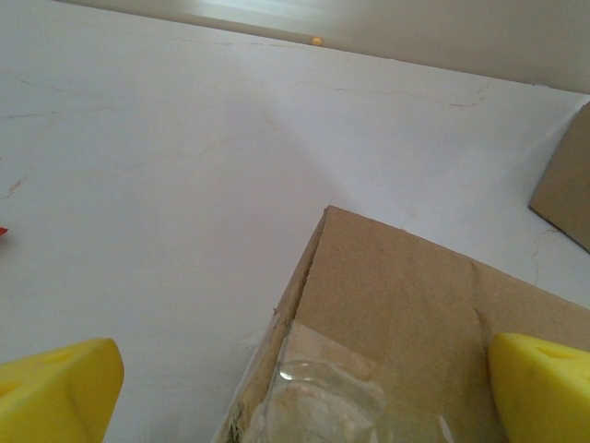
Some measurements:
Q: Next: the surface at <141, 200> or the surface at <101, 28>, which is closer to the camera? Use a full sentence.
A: Of the two, the surface at <141, 200> and the surface at <101, 28>, the one nearest the camera is the surface at <141, 200>.
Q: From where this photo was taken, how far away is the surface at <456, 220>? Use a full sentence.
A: The depth of the surface at <456, 220> is 32.3cm.
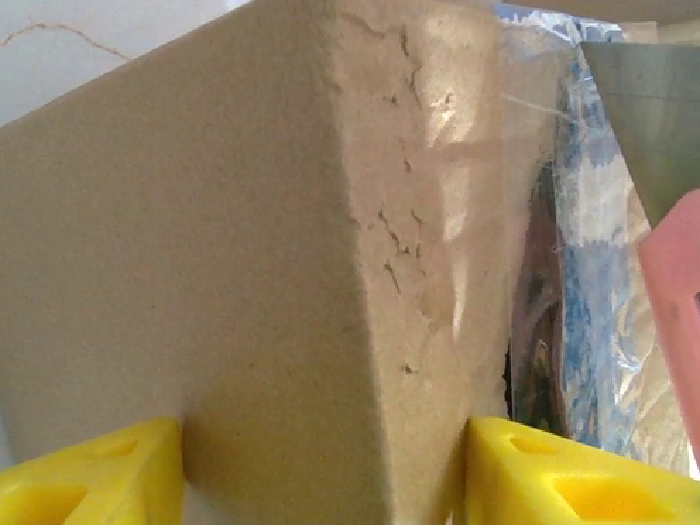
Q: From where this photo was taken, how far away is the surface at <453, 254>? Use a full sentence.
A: The depth of the surface at <453, 254> is 7.7cm.
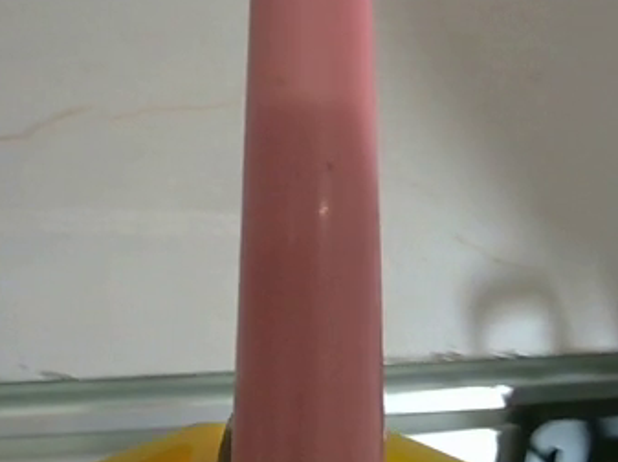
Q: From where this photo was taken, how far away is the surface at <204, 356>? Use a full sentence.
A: The depth of the surface at <204, 356> is 23.1cm.
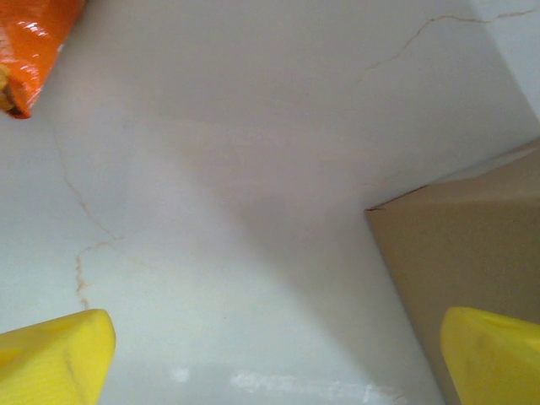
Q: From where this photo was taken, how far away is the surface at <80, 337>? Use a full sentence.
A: The depth of the surface at <80, 337> is 8.0cm.
